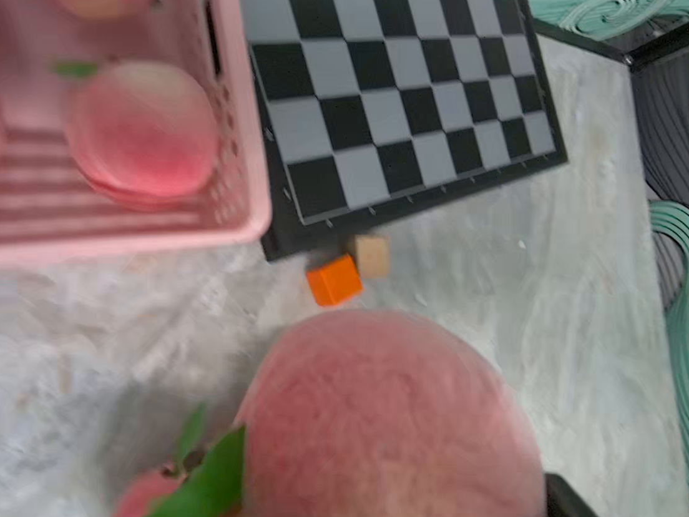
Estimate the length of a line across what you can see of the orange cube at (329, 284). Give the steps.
Actual span ≈ 3.9 cm
Edges: (312, 292), (358, 272)
Span in the image = √((358 − 312)² + (292 − 272)²) = 50 px
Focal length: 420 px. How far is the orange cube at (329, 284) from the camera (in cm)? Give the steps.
Depth = focal length × actual span ÷ span in the image = 420 × 3.9 ÷ 50 = 32.8 cm
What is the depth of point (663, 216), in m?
0.69
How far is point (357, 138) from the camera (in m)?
0.33
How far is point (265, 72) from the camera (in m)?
0.29
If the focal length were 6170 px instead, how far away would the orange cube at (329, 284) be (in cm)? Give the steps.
Depth = focal length × actual span ÷ span in the image = 6170 × 3.9 ÷ 50 = 481.3 cm
